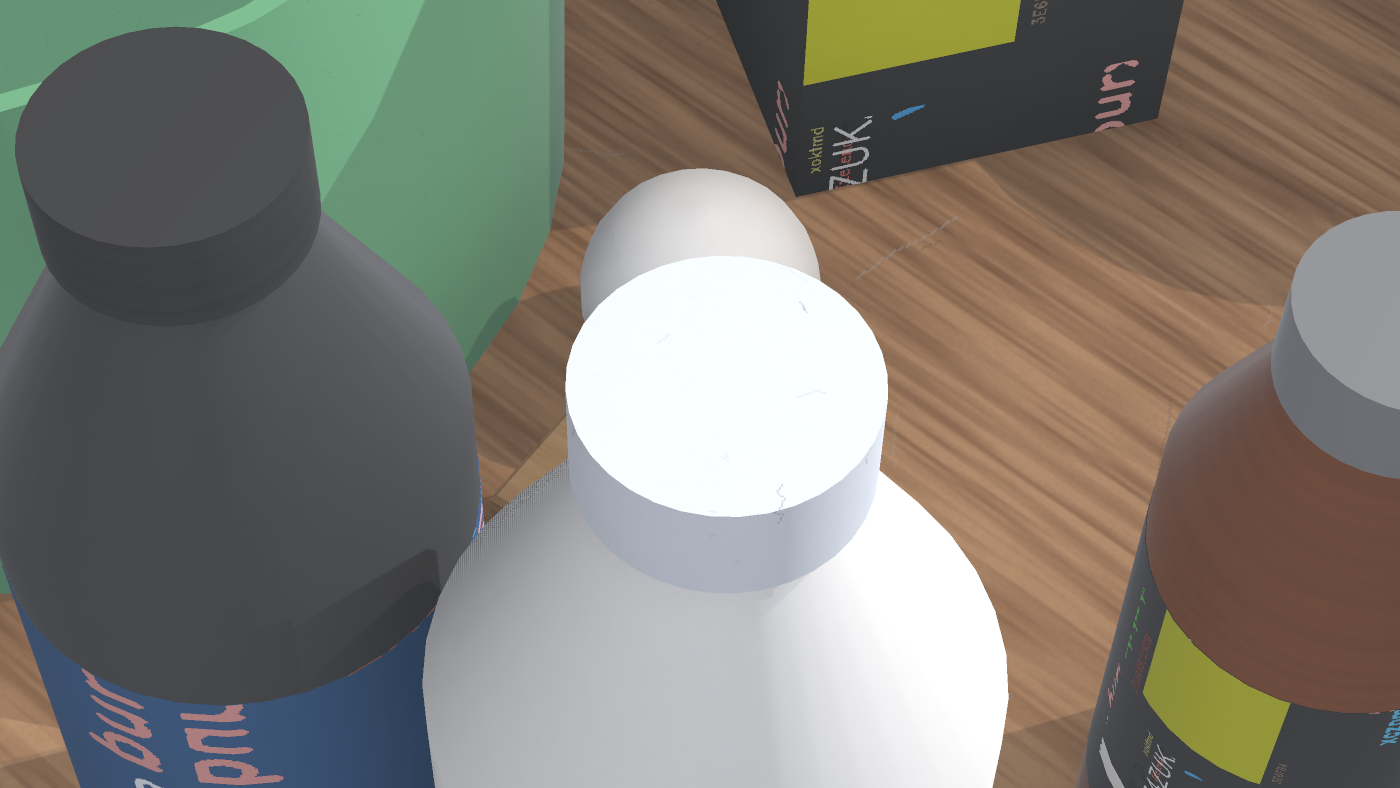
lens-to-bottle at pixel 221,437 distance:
29.8 centimeters
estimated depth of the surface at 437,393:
32.0 centimeters
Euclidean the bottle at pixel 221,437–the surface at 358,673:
4.1 centimeters
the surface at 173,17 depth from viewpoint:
51.5 centimeters
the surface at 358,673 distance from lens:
32.6 centimeters
